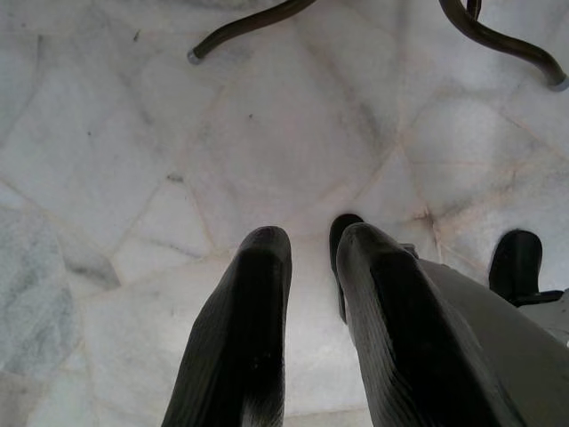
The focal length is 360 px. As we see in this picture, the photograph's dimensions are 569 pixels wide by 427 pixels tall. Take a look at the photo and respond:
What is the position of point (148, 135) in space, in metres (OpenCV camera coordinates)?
(-0.267, -0.147, 0.693)

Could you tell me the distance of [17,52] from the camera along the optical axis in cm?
74.3

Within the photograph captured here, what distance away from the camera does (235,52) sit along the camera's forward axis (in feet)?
2.206

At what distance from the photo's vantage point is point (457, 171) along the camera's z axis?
2.102 feet

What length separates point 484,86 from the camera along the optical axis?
2.087ft

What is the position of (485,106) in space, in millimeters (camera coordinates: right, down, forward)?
(350, -187, 636)

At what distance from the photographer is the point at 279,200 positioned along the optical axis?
0.668m

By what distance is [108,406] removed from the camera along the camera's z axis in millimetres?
710

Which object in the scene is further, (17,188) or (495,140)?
(17,188)

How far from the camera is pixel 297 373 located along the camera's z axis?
0.667 meters

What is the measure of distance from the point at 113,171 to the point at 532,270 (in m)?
0.788

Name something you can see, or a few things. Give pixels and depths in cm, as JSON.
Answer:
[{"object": "floor", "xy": [134, 178], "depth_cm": 69.7}]

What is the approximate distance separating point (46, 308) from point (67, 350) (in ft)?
0.310

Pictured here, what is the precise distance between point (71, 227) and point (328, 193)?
0.509 meters

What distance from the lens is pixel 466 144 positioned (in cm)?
64.0

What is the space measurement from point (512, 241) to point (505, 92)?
261 mm
